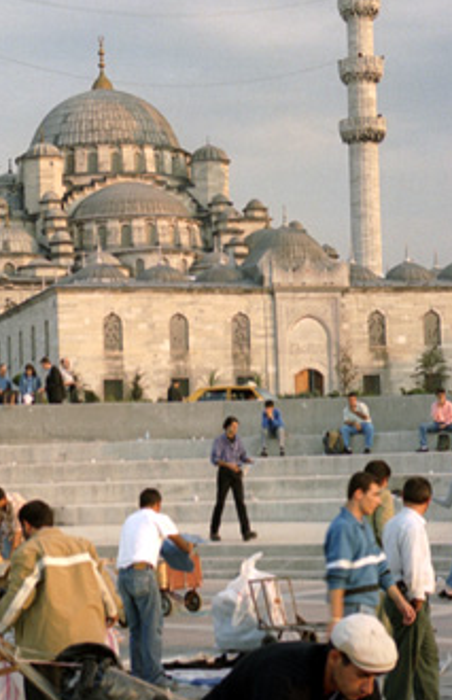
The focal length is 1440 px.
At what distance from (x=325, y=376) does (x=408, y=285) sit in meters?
6.31

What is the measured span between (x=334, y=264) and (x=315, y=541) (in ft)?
153

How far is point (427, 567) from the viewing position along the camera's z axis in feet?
27.8

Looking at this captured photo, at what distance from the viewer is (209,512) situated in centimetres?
2243

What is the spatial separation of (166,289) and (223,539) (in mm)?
41898

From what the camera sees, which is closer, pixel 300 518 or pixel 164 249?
pixel 300 518

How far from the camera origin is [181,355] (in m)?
61.8

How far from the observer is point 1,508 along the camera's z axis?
12.6 m

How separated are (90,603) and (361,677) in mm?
3662

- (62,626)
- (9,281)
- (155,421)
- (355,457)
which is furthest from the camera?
(9,281)

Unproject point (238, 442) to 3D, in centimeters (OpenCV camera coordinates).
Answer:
(17, 120, 1862)

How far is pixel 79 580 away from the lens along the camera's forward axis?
7.44m

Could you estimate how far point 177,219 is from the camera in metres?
78.0

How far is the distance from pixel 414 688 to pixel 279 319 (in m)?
54.9

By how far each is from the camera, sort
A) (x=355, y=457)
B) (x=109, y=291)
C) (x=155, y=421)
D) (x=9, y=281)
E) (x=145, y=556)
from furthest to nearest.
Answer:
(x=9, y=281) → (x=109, y=291) → (x=155, y=421) → (x=355, y=457) → (x=145, y=556)

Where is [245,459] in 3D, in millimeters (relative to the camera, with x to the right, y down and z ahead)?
(253, 1445, 18968)

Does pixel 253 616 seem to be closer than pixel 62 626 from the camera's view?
No

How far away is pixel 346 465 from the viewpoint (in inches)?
1033

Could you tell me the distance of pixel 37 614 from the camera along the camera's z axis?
24.0ft

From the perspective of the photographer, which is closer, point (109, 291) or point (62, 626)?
point (62, 626)

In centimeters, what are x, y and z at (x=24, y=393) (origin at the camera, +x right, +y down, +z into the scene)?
(-488, 105, 3463)

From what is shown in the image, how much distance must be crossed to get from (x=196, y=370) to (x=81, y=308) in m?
5.80

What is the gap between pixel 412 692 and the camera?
8.62 meters
